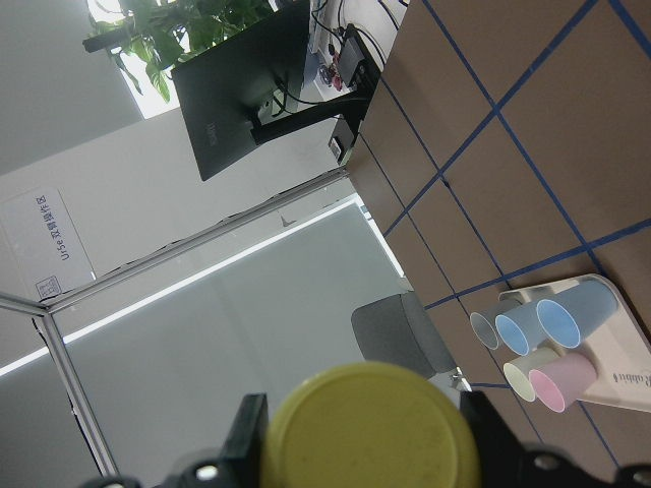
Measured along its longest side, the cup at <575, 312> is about 11 cm.
